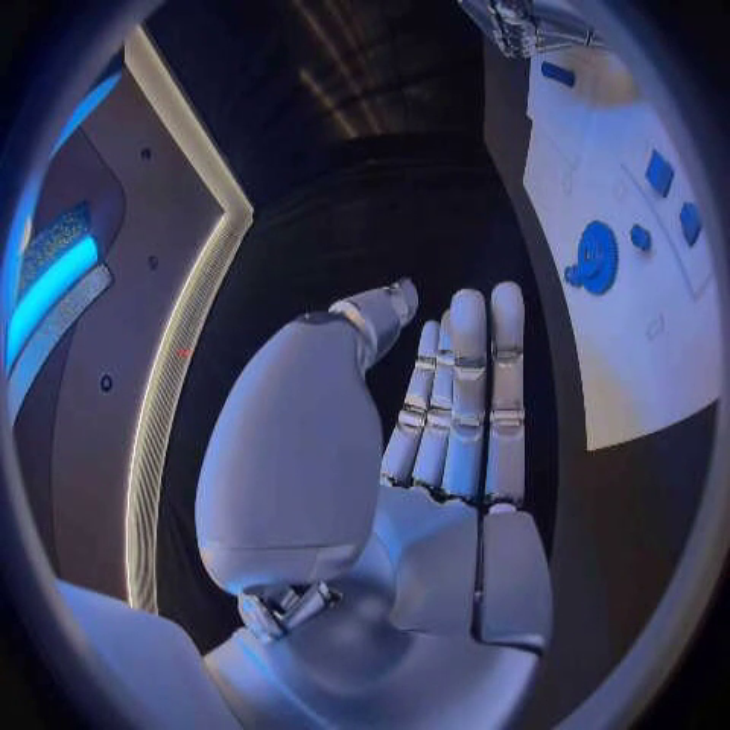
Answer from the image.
What distance is pixel (216, 186) from the camera at?
Approximately 124 centimetres
In this image, is pixel (201, 198) over 50 centimetres away from the camera?
Yes
How far are pixel (201, 198) and pixel (216, 186) from each other?
Approximately 19 centimetres
How far does pixel (218, 209) lie from the point of view of this shot?
Approximately 126 centimetres
